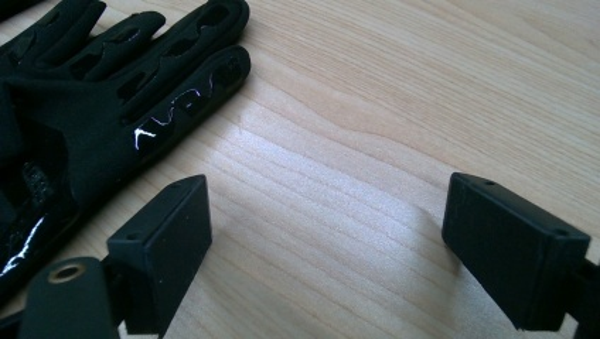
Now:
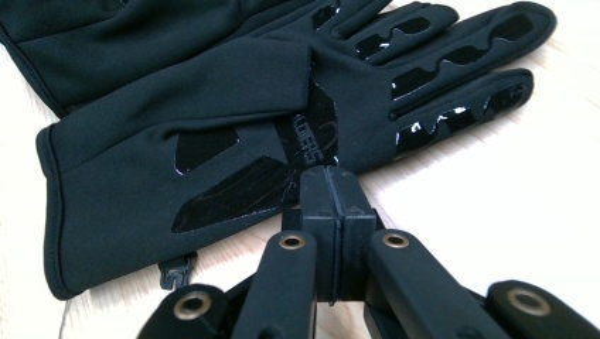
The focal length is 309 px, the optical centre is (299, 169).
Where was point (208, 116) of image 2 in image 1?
out of view
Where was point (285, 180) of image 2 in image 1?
moved
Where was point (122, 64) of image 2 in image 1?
out of view
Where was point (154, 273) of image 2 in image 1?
out of view
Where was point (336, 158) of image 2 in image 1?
moved
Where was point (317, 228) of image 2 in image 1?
on the gripper
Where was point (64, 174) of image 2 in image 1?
out of view
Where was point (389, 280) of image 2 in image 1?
on the gripper
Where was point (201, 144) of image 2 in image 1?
out of view
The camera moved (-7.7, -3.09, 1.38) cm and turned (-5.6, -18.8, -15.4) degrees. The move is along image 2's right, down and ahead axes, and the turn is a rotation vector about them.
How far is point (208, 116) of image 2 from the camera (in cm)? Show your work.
Same point in image 1: out of view, so can't triangulate
Depth by eye ≈ 12.7 cm
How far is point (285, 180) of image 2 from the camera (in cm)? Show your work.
Same point in image 1: it moved, so can't triangulate
Depth by eye ≈ 10.3 cm
